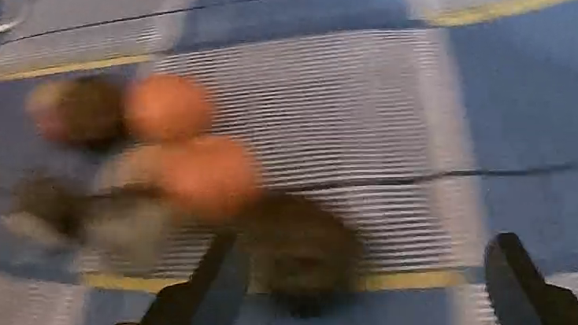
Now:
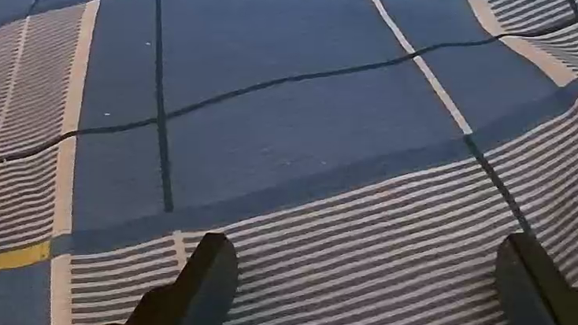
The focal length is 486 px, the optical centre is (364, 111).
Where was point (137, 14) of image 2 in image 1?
[486, 56]
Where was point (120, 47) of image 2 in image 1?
[477, 90]
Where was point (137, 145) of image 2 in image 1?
[523, 194]
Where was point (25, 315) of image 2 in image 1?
out of view
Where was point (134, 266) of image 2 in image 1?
hidden
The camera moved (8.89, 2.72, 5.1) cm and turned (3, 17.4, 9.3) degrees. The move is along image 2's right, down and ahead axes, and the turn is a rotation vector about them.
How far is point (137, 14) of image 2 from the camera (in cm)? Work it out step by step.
Same point in image 1: (486, 56)
Lens distortion: too large to triangulate
Depth by eye ~ 21.0 cm
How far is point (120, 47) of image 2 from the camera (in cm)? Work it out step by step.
Same point in image 1: (477, 90)
Lens distortion: too large to triangulate
Depth by eye ~ 19.3 cm
